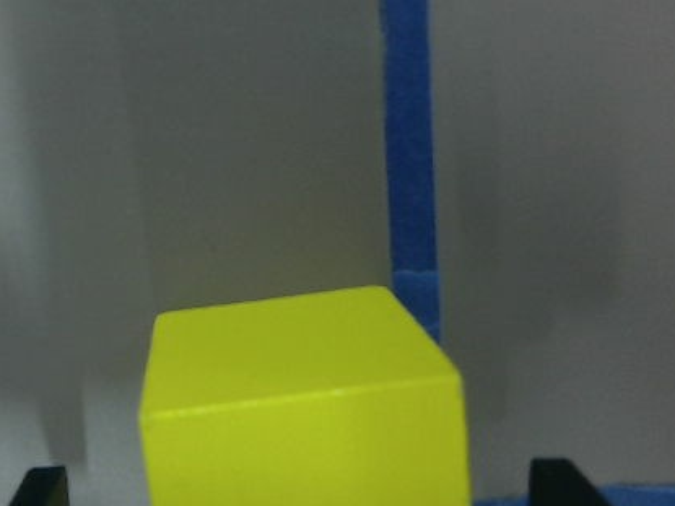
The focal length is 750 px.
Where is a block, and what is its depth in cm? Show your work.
Location: (304, 418)
Opposite edges: (146, 459), (465, 438)
Apparent size = sqrt((465 - 146)**2 + (459 - 438)**2) = 320 px
Real size ~ 4.9 cm
Distance = focal length * real size / apparent size = 750 * 4.9 / 320 = 11.5 cm
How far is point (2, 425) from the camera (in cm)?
16.5
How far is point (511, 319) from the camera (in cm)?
16.7
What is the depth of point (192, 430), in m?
0.11
